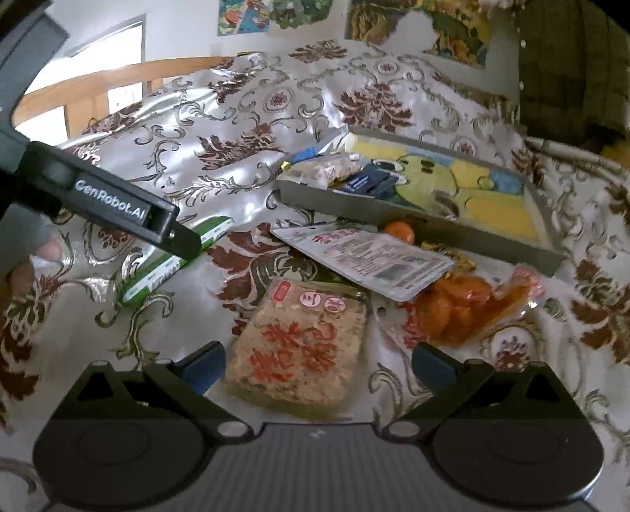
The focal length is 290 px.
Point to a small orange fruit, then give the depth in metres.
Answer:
(400,232), 0.290 metres

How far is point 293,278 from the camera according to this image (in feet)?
0.796

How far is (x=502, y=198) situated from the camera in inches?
15.46

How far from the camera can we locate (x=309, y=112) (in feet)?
1.665

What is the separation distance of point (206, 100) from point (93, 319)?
513 mm

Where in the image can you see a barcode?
(395, 271)

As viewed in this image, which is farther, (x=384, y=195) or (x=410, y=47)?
(x=410, y=47)

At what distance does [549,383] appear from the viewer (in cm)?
6.0

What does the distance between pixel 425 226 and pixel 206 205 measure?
0.781 feet

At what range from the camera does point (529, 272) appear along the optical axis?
0.192 m

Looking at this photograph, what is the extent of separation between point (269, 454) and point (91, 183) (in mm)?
133

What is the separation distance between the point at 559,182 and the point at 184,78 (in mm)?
907

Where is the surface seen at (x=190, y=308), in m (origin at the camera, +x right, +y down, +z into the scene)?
(-0.094, 0.026, 0.199)

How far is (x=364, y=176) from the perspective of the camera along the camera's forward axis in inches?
13.75

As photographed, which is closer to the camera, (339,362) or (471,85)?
(339,362)

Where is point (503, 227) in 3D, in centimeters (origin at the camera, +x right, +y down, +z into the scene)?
(25.0, -6.3, 33.5)

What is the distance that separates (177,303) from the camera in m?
0.201

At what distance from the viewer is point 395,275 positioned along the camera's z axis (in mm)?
214
